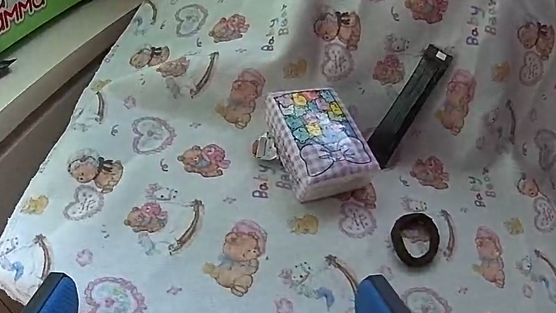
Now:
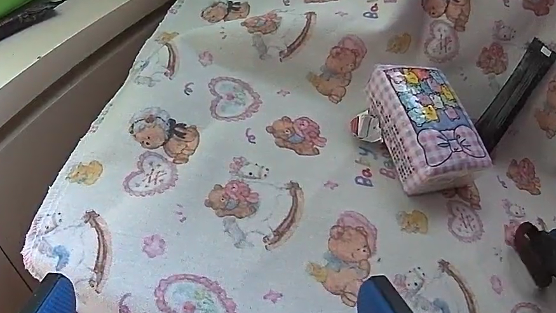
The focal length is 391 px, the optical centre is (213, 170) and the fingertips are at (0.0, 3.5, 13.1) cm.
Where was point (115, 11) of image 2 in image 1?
[60, 63]
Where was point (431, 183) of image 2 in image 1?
[317, 190]
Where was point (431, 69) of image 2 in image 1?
[323, 89]
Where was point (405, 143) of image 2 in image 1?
[291, 158]
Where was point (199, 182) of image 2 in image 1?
[121, 206]
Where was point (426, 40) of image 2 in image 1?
[322, 62]
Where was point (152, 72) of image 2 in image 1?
[85, 119]
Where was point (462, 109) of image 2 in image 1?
[350, 121]
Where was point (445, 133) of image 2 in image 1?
[328, 146]
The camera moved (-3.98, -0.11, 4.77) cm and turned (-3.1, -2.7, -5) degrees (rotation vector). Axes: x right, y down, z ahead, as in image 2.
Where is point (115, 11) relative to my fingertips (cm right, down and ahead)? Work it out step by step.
Same point in image 1: (60, 63)
Lens distortion: too large to triangulate
Depth ≈ 27.9 cm
Right of the camera ≈ -7.6 cm
Down from the camera ≈ -12.4 cm
From the fingertips = (right, down, depth) - fingertips = (-7.6, -12.4, 27.9) - (0.0, 3.5, 13.1) = (-7.6, -15.9, 14.8) cm
Between the fingers? no
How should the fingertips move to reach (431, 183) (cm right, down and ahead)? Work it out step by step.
Same point in image 1: (317, 190)
Lens distortion: too large to triangulate
Depth ≈ 18.0 cm
Right of the camera ≈ 11.3 cm
Down from the camera ≈ 0.7 cm
From the fingertips = (right, down, depth) - fingertips = (11.3, 0.7, 18.0) - (0.0, 3.5, 13.1) = (11.3, -2.8, 4.9) cm
Between the fingers? no
